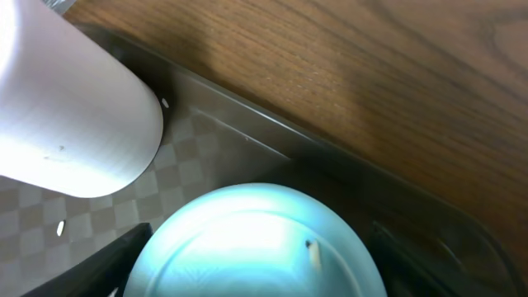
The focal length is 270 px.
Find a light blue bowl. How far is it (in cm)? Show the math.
Pixel: (226, 250)
Opposite edges: (149, 240), (360, 240)
Size in pixels = 360 - 149 = 211 px
Actual size ≈ 5.4 cm
Distance from the camera = focal length · actual size / size in pixels = 270 · 5.4 / 211 = 6.9 cm
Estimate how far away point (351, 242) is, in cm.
6.7
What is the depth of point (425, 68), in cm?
16.1
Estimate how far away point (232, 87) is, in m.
0.16
